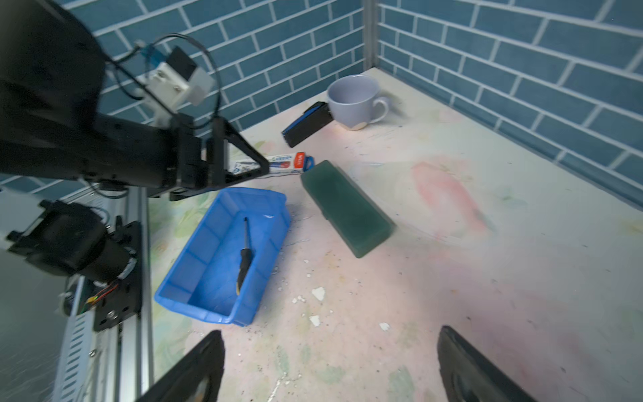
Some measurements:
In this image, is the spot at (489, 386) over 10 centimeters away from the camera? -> no
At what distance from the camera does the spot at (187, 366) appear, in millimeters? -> approx. 69 millimeters
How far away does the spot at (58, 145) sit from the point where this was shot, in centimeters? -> approx. 15.7 centimeters
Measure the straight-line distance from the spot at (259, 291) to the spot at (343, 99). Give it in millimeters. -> approx. 436 millimeters
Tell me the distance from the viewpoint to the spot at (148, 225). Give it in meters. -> approx. 0.472 meters
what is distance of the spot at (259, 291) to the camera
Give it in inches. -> approx. 13.0 inches
